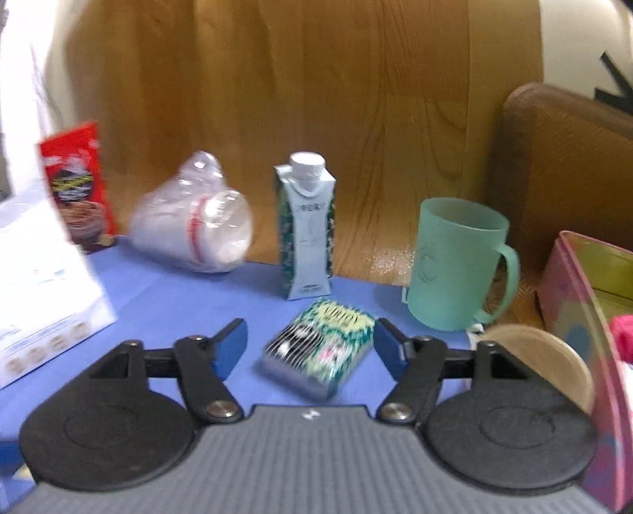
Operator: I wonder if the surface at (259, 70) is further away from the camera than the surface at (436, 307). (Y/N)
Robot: Y
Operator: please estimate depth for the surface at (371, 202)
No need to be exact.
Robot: ~33 cm
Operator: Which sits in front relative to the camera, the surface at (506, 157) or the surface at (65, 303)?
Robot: the surface at (65, 303)
